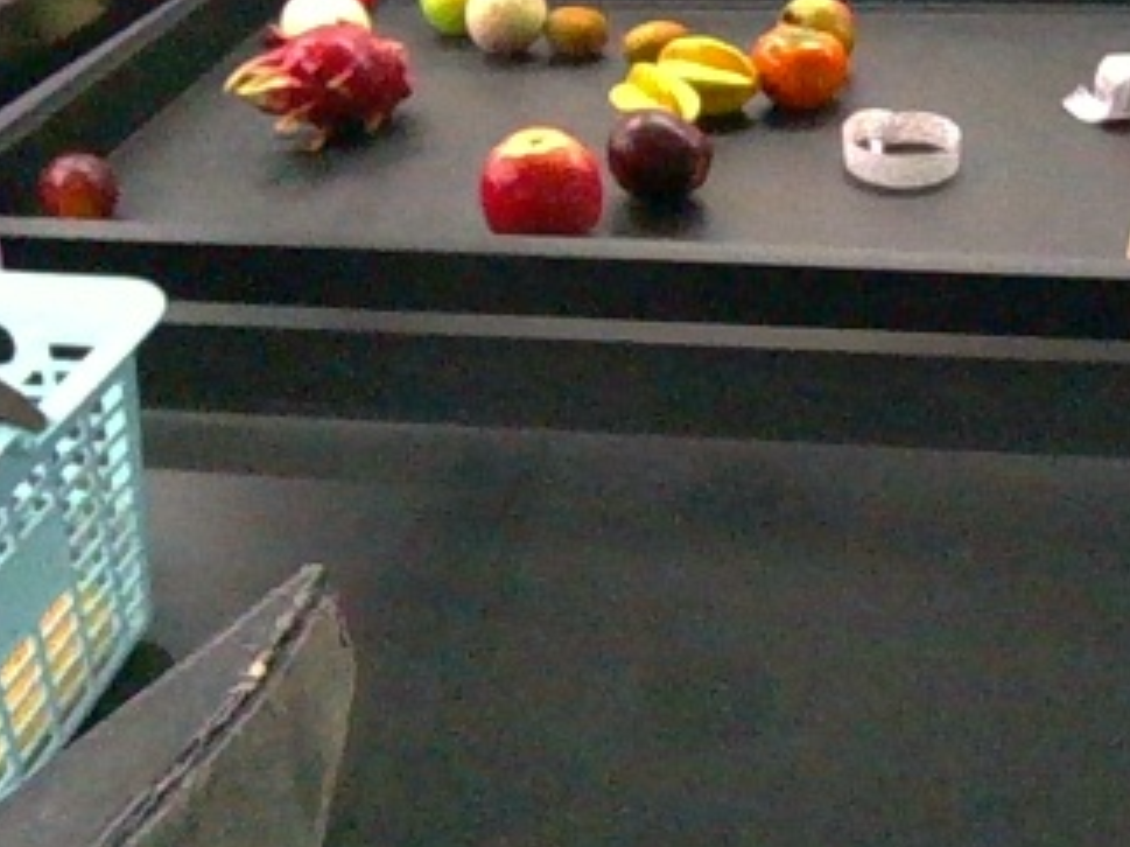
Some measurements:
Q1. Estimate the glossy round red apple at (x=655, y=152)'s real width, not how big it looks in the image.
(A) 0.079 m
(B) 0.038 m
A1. A

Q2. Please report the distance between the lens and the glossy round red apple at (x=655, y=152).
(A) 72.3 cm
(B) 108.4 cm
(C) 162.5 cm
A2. B

